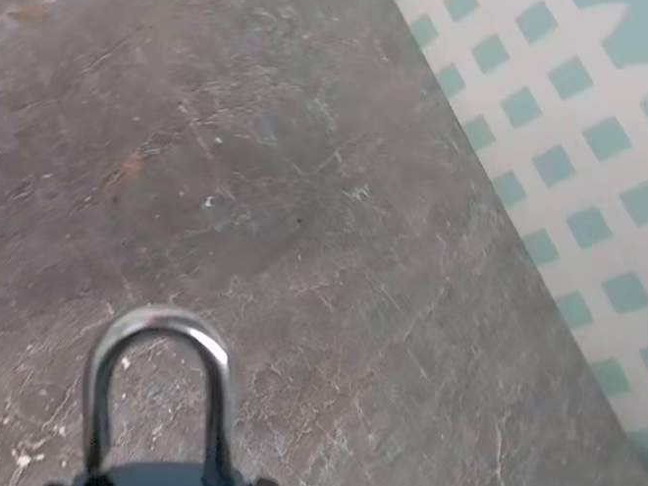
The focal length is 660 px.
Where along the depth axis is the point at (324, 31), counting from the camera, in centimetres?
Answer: 57.1 centimetres.
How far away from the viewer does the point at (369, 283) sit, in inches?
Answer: 18.6 inches.
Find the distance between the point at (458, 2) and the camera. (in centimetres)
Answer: 73.0 centimetres.
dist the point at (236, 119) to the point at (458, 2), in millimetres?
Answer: 389 millimetres.
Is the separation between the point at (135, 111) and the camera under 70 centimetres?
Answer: Yes.
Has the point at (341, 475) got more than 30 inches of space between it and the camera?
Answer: No.
